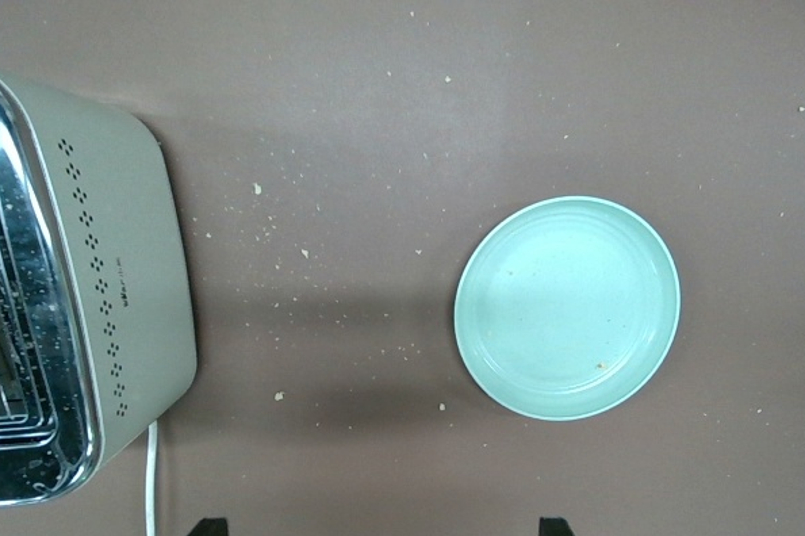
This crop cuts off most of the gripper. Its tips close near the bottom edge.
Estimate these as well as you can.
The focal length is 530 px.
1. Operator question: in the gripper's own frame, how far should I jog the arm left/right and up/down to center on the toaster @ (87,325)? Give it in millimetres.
177 mm left and 54 mm up
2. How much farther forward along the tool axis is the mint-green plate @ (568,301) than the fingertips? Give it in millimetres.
Around 314 mm
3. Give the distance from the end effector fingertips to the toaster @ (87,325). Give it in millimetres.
Around 228 mm
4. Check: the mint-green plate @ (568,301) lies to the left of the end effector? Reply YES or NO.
NO
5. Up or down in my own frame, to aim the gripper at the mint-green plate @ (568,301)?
Up
